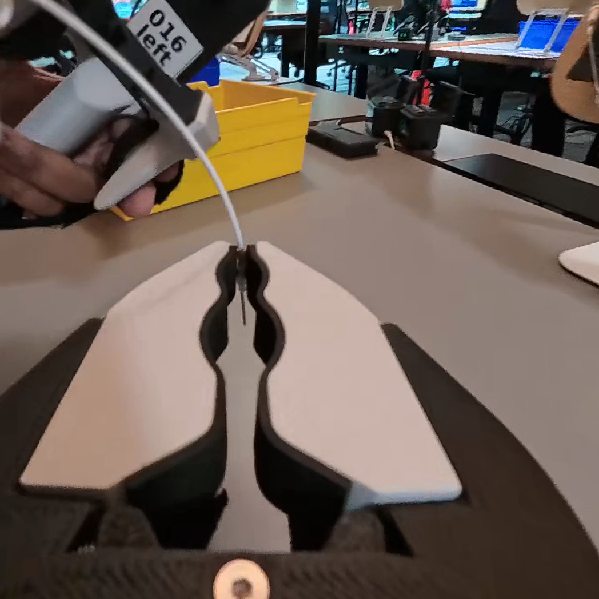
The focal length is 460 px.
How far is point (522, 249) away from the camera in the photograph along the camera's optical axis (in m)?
0.454

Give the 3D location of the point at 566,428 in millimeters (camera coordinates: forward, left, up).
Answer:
(276, -142, -68)

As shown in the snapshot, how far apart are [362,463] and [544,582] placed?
0.080 ft

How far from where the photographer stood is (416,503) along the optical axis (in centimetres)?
6.8

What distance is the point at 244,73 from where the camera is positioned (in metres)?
1.491

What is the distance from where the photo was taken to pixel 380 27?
2.912 meters

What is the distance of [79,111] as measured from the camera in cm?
19.9

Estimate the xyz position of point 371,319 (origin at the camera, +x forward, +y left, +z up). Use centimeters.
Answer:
(10.1, -1.4, -0.4)

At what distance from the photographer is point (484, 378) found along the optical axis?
1.002 feet

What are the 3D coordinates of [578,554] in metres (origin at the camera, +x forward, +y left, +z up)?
(0.065, -0.035, -0.032)

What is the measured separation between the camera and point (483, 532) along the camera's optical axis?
0.216 ft

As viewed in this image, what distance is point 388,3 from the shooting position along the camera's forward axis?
2577 mm

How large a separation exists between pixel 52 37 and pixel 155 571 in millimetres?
211

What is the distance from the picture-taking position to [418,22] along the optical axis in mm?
2855
